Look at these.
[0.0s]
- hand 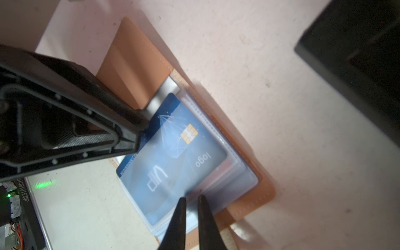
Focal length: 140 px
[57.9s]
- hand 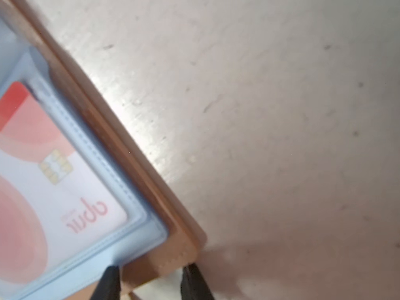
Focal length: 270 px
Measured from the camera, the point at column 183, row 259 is 0.094 m away.
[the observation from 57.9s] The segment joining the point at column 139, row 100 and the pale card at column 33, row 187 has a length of 0.048 m.
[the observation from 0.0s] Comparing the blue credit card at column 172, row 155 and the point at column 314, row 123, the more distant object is the blue credit card at column 172, row 155.
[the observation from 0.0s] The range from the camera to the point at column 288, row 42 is 0.074 m.
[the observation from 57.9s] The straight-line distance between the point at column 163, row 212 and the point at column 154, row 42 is 0.050 m.
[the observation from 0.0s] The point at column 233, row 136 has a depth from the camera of 0.092 m.
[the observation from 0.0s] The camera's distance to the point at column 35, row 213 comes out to 0.234 m.
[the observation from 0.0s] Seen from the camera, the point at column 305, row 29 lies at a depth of 0.072 m.
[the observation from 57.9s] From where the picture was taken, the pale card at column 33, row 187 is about 0.085 m away.
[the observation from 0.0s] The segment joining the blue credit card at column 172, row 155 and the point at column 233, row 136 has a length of 0.043 m.
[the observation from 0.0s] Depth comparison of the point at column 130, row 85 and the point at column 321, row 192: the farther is the point at column 130, row 85.
